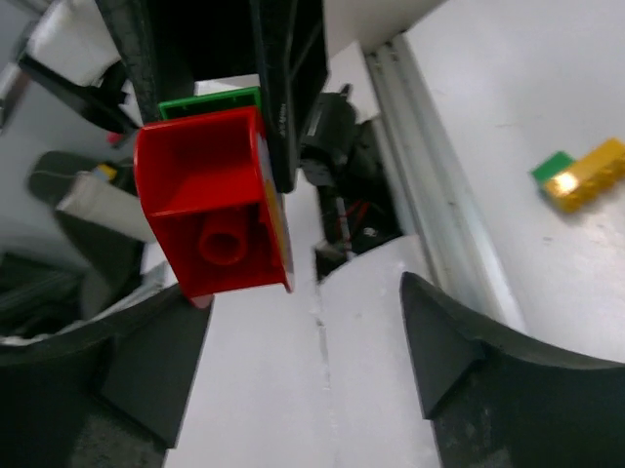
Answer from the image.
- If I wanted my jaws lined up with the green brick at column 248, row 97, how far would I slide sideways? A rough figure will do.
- left by 17 mm
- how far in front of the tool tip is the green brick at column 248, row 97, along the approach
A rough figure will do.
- 29 mm
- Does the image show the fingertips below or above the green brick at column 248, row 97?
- below
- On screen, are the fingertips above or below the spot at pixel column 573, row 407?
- above
